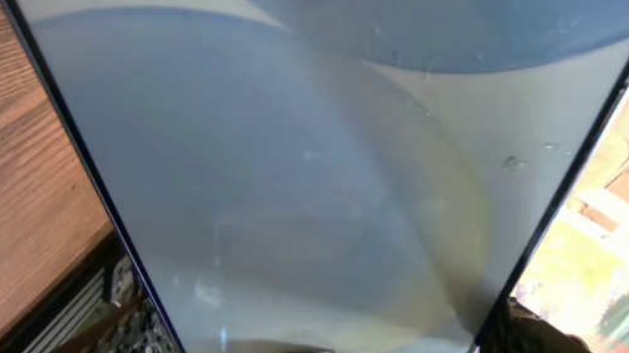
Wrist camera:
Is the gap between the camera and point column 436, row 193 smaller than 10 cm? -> Yes
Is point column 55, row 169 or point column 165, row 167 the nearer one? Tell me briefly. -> That's point column 165, row 167.
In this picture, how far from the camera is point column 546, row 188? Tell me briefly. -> 6.7 cm or so.
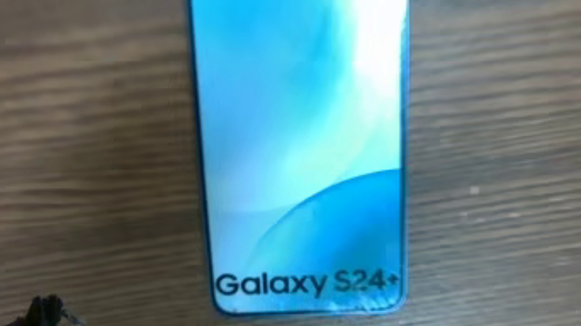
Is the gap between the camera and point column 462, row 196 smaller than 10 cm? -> No
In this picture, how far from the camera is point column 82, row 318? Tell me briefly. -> 22.9 cm or so.
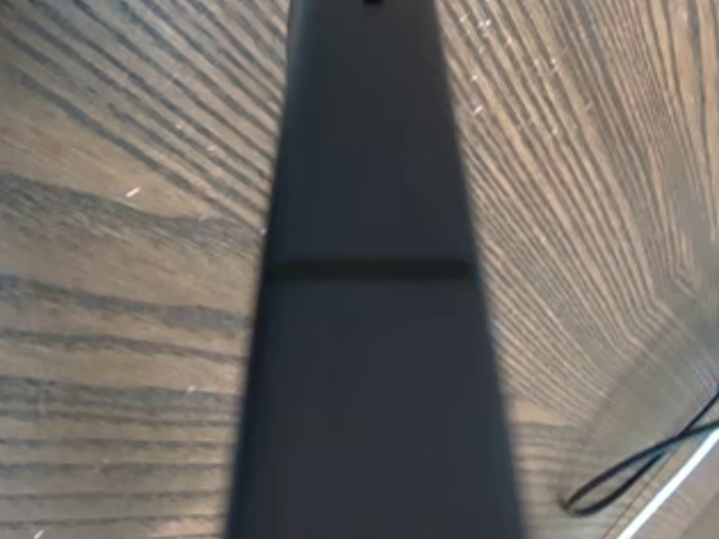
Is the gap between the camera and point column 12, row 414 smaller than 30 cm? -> Yes
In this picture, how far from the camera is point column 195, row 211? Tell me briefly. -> 14.0 cm or so.
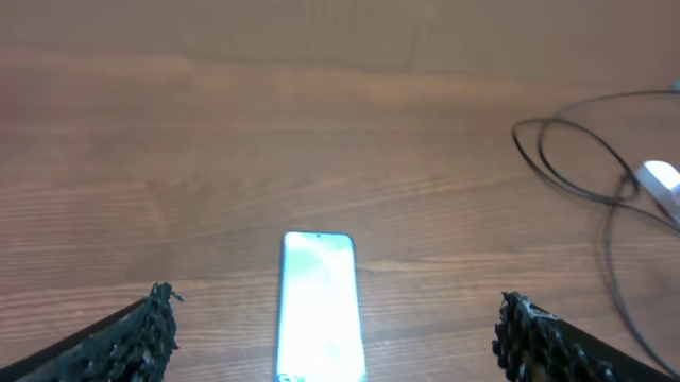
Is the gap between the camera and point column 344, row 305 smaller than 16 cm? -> No
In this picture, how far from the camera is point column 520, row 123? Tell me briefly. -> 59.7 cm or so.
